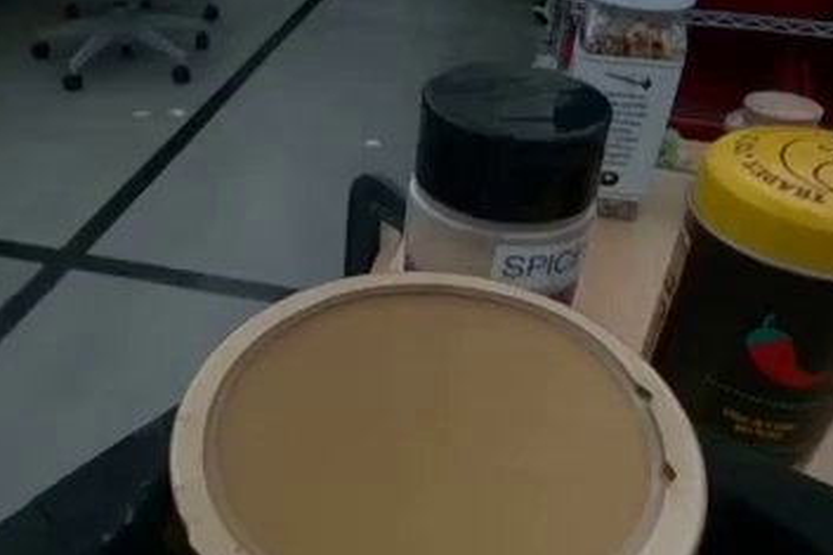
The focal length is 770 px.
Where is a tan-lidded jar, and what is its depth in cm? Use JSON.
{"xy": [430, 492], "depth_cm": 8.6}
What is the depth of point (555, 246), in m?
0.177
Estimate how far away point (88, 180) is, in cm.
224.3
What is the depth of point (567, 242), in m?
0.178
